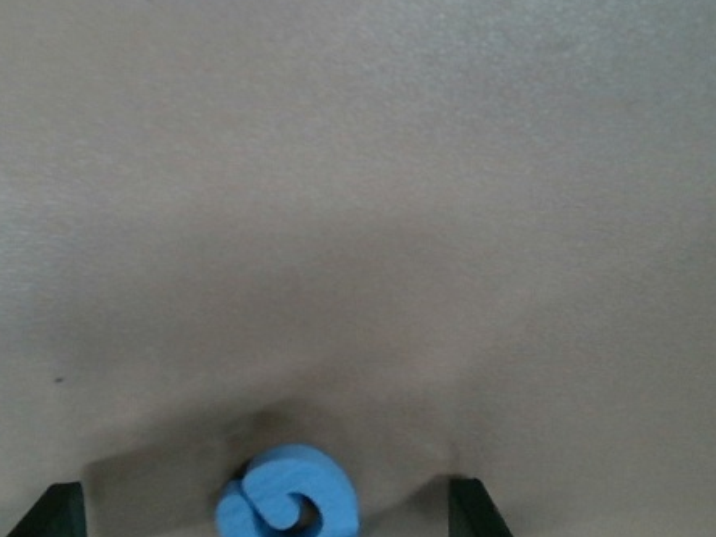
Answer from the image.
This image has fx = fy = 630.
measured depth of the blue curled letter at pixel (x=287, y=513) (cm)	14
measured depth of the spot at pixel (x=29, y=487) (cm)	15
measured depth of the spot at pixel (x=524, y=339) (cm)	15
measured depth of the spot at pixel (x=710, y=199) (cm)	14
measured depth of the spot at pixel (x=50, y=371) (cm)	14
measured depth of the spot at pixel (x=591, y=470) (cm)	15
